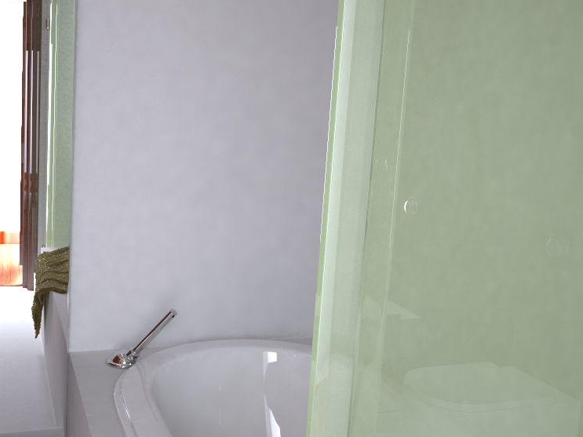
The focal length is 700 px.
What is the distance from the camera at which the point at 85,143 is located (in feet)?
7.24

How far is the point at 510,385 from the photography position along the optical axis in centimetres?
42

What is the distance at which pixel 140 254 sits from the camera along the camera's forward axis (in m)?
2.34

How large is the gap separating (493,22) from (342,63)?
146mm

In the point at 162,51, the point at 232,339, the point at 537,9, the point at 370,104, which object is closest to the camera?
the point at 537,9

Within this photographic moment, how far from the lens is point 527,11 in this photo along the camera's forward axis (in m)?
0.41

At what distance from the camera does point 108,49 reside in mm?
2186

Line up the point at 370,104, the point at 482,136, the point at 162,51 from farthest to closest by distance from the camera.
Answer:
the point at 162,51 → the point at 370,104 → the point at 482,136

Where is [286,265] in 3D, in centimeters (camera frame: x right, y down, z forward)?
(-2, 17, 256)

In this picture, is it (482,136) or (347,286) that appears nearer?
(482,136)

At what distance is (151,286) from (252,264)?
372 millimetres

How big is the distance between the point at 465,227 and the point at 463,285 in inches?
1.5

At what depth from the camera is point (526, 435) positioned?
405 mm

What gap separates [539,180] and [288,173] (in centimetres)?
211

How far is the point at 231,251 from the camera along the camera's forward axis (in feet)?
8.08

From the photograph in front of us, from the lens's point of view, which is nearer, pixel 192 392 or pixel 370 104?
pixel 370 104

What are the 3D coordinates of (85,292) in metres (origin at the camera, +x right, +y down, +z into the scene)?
(-0.68, 0.25, 2.28)

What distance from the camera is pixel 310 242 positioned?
258 centimetres

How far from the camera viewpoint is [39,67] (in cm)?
210

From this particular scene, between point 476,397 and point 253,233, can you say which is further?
point 253,233

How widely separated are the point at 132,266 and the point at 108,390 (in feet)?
1.52

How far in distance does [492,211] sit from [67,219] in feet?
6.43

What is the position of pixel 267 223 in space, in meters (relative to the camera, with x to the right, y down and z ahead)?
(-0.09, 0.02, 2.50)
